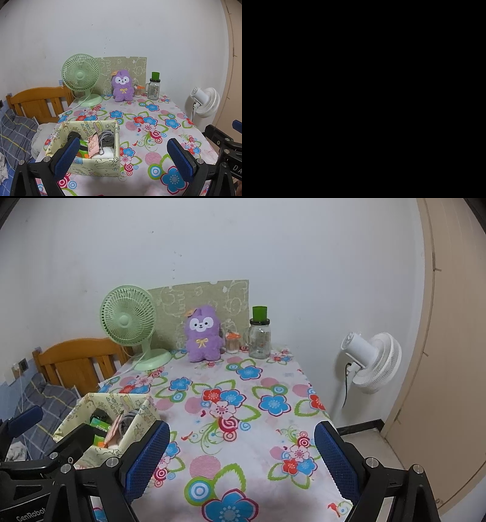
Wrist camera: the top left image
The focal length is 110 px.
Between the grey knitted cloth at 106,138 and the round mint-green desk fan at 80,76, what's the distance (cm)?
around 36.5 cm
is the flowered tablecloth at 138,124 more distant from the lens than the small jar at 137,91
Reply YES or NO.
NO
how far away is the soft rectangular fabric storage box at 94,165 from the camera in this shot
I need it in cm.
around 19.7 cm
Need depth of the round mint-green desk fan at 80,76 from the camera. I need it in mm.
around 506 mm
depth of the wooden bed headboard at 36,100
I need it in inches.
around 28.4 in
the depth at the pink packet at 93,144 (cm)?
around 26.8 cm
